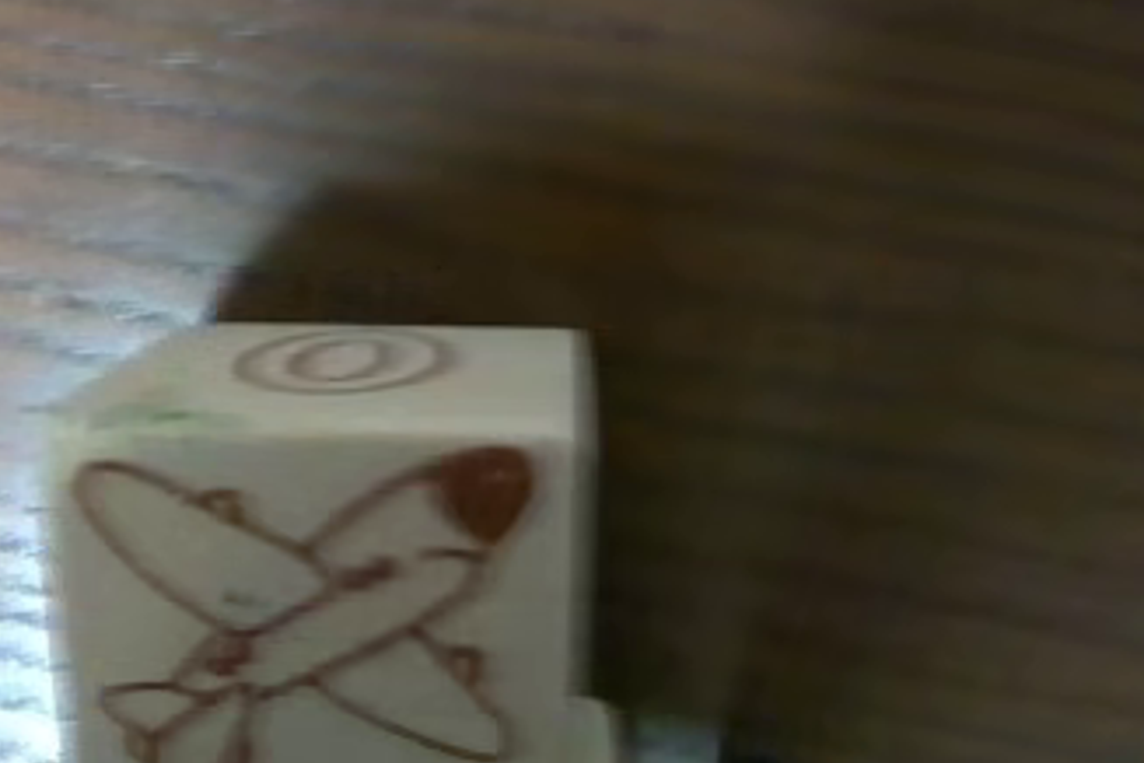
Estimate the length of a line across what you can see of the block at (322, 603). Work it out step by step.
Physical span: about 3.0 cm
Edges: (52, 592), (580, 615)
Span in the image = sqrt((580 - 52)^2 + (615 - 592)^2) = 529 px
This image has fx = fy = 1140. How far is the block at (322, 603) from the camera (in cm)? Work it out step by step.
Depth = focal length * physical span / span in the image = 1140 * 3.0 / 529 = 6.5 cm
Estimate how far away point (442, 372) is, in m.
0.072
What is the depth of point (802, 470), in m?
0.088
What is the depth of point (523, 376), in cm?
7.1
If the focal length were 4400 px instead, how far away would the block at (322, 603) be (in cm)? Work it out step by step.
Depth = focal length * physical span / span in the image = 4400 * 3.0 / 529 = 25.0 cm
